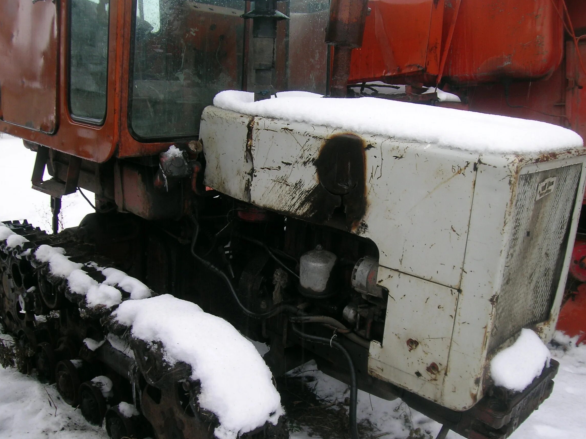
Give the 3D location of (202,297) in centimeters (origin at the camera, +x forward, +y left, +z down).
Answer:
(303, 51, 44)

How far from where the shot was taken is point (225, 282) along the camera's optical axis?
2.75 meters

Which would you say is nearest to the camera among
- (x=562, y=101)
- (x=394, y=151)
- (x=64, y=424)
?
(x=394, y=151)

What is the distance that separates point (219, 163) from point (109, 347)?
991mm

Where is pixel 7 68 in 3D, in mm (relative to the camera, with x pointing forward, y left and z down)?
(3144, 1650, -874)

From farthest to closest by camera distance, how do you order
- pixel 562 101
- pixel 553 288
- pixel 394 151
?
1. pixel 562 101
2. pixel 553 288
3. pixel 394 151

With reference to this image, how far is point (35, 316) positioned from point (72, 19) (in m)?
1.62

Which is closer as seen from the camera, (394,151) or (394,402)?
(394,151)

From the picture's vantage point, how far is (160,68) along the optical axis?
2.39m

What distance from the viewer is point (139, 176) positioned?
2.55 metres

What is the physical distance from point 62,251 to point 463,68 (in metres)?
2.69

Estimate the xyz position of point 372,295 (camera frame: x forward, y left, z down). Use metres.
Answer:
(2.02, -0.30, 0.29)

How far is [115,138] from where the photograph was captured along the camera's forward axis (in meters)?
2.29

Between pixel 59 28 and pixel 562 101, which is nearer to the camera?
pixel 59 28

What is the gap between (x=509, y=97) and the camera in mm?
3733

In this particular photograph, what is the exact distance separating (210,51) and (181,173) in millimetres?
640

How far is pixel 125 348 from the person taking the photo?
231cm

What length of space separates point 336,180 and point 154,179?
967 millimetres

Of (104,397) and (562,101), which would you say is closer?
(104,397)

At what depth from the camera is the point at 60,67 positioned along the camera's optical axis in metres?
2.63

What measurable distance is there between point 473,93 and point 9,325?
3493mm

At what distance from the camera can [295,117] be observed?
2082mm

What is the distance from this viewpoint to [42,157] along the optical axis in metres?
3.28
